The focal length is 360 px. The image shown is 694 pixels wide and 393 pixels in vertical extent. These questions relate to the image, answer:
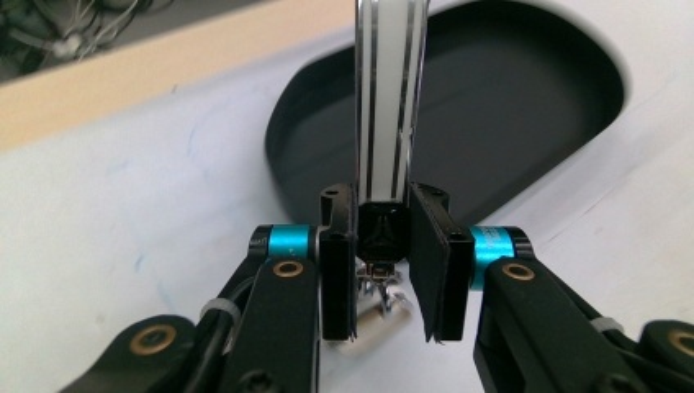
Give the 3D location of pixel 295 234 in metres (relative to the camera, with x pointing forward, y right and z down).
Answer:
(0.081, -0.012, 0.009)

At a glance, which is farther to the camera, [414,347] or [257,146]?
[257,146]

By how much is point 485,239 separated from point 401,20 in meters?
0.050

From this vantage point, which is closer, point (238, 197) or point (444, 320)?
point (444, 320)

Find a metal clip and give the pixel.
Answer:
(385, 300)

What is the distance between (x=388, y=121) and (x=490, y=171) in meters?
0.197

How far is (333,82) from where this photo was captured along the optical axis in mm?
273

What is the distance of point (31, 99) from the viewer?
268 mm

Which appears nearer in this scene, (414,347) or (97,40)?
(414,347)

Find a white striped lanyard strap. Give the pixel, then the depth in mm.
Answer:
(392, 99), 81 mm

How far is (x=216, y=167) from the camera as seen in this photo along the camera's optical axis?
23.6 cm

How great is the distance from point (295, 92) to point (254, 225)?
0.098 meters

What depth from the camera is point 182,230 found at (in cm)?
21.5

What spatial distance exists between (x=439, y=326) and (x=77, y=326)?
19.7 cm

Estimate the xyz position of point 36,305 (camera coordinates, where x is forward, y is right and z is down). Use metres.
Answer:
(0.188, -0.165, 0.058)

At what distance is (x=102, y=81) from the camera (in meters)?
0.283

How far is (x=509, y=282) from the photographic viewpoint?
0.062m

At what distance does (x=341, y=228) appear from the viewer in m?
0.076

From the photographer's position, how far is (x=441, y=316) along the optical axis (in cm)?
7.7
